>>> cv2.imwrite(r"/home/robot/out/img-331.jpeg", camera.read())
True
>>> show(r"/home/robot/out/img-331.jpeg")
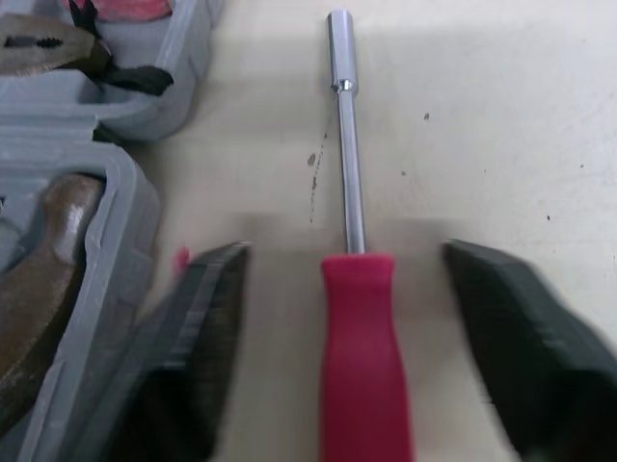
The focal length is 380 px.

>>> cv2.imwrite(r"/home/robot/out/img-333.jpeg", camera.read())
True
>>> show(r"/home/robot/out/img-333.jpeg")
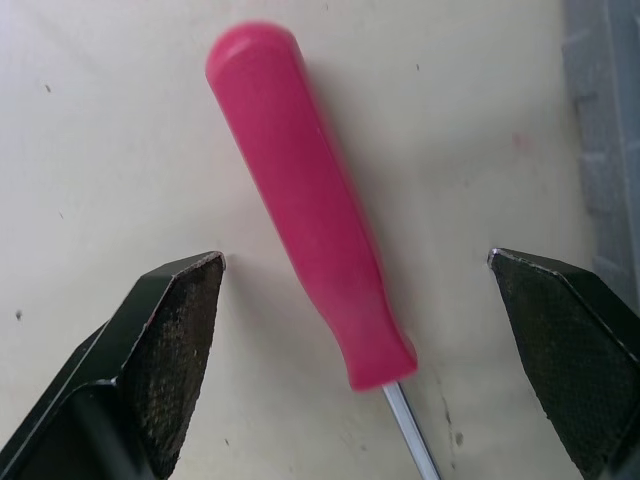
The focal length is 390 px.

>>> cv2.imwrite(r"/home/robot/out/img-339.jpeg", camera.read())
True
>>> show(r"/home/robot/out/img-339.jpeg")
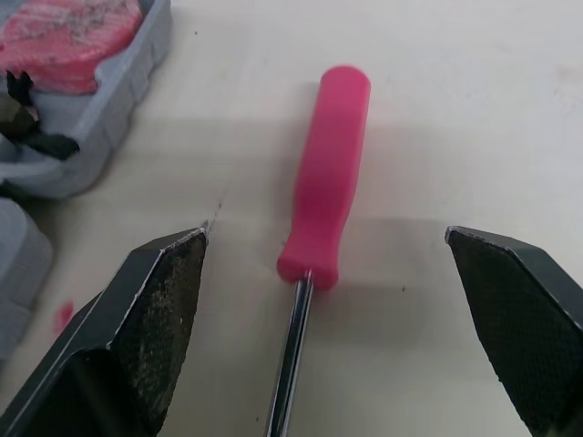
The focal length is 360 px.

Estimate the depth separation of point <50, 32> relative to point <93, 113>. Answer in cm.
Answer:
2.6 centimeters
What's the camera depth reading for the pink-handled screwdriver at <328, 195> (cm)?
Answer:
10.2 centimeters
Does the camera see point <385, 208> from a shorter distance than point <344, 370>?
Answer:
no
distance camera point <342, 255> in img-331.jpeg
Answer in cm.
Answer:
10.7 centimeters
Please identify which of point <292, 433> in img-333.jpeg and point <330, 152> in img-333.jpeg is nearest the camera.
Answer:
point <330, 152> in img-333.jpeg
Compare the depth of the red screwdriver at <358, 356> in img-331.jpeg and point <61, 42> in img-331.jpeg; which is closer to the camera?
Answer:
the red screwdriver at <358, 356> in img-331.jpeg
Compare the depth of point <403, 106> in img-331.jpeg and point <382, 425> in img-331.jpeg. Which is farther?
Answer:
point <403, 106> in img-331.jpeg
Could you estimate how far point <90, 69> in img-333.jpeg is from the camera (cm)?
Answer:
9.5 centimeters
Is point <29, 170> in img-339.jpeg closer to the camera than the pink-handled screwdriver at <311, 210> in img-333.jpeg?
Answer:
no
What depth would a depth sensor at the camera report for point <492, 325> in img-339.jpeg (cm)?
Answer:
7.9 centimeters
